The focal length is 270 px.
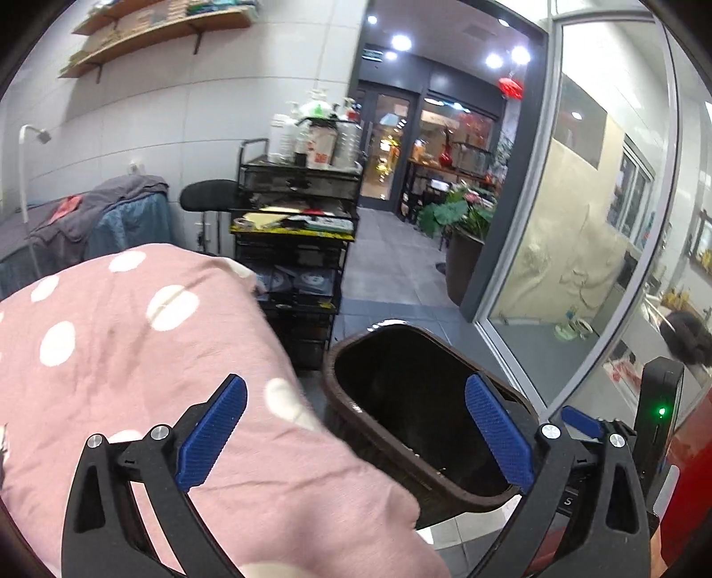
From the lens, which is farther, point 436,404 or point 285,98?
point 285,98

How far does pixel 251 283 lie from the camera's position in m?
0.454

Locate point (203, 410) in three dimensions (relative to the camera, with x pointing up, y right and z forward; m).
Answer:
(-0.039, -0.053, 0.078)

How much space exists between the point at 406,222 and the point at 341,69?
3292 mm

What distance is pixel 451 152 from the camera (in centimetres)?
373.8

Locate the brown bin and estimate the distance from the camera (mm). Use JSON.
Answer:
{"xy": [343, 400], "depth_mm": 287}

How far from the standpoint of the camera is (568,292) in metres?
1.640

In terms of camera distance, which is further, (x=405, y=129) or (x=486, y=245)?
(x=405, y=129)

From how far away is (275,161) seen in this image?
69.9 cm

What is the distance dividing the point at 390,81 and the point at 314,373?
13.946 ft

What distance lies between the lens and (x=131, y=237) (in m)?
0.686

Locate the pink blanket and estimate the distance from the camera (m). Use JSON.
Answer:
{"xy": [134, 356], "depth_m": 0.225}

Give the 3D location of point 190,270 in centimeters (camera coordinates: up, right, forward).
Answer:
(4.0, -23.5, 33.3)

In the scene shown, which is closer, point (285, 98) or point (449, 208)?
point (285, 98)

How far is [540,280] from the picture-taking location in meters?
1.544

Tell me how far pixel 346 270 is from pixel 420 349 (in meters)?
1.893

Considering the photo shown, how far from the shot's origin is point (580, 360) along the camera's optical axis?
1.413 meters

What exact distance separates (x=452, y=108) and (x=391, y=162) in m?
1.451

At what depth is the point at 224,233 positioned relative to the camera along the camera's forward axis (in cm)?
105.4
